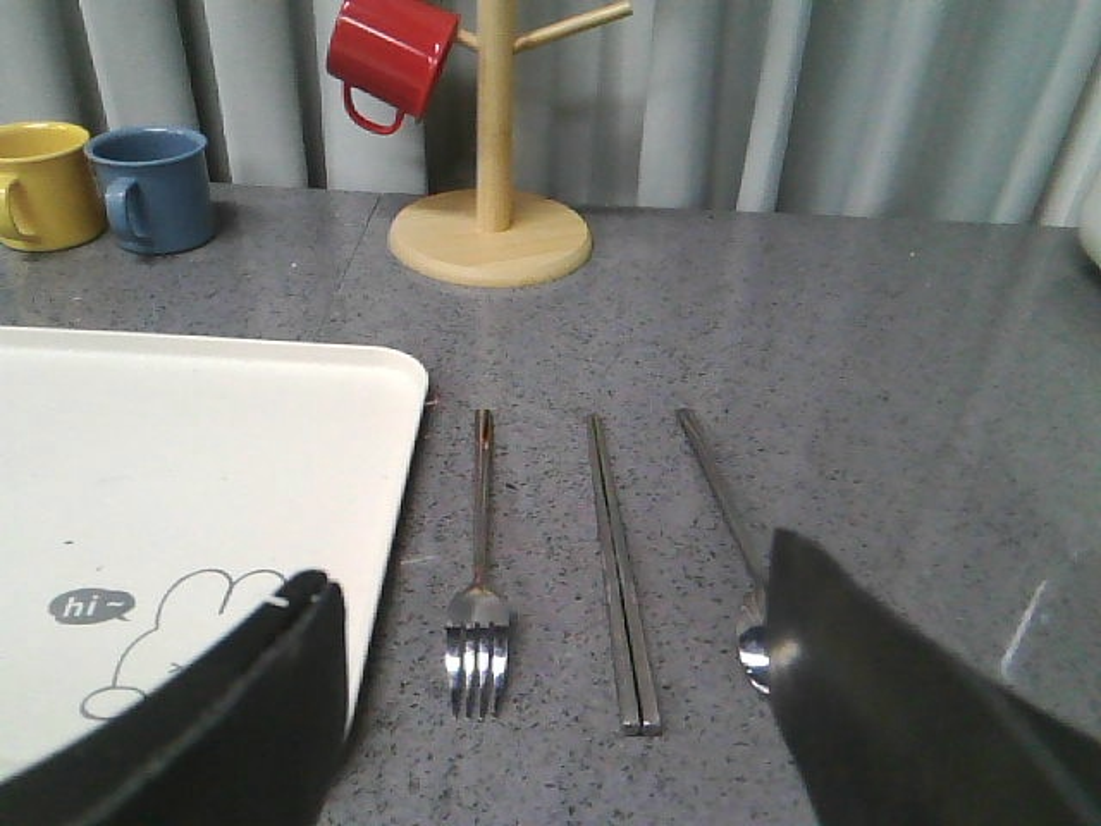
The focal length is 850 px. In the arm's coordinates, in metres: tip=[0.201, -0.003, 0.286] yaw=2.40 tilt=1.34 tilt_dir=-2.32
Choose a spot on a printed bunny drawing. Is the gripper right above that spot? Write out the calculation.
Printed bunny drawing: at (203, 603)
Where the gripper would land: below the image
Gap right in the image: about -0.139 m
Gap up in the image: about 0.156 m
Image right, in the arm's axes = (cos(yaw), sin(yaw)) = (cos(2.40), sin(2.40)) = (-0.737, 0.675)
Image up, in the arm's axes = (-sin(yaw), cos(yaw)) = (-0.675, -0.737)
Move = gap right * image right + gap up * image up = -0.139 * (-0.737, 0.675) + 0.156 * (-0.675, -0.737) = (-0.003, -0.209) m
Goal = tip + move = (0.201, -0.003) + (-0.003, -0.209) = (0.198, -0.212) m
Length of the move = sqrt((-0.003)^2 + (-0.209)^2) = 0.209 m
Lined up (within 0.02 m)? 0.209 >= 0.02, so no
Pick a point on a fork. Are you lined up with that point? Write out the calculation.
Fork: at (475, 661)
Where the gripper would land: below the image
Gap right in the image: about -0.030 m
Gap up in the image: about 0.132 m
Image right, in the arm's axes = (cos(yaw), sin(yaw)) = (cos(2.40), sin(2.40)) = (-0.737, 0.675)
Image up, in the arm's axes = (-sin(yaw), cos(yaw)) = (-0.675, -0.737)
Move = gap right * image right + gap up * image up = -0.030 * (-0.737, 0.675) + 0.132 * (-0.675, -0.737) = (-0.067, -0.118) m
Goal = tip + move = (0.201, -0.003) + (-0.067, -0.118) = (0.134, -0.121) m
Length of the move = sqrt((-0.067)^2 + (-0.118)^2) = 0.136 m
Lined up (within 0.02 m)? 0.136 >= 0.02, so no
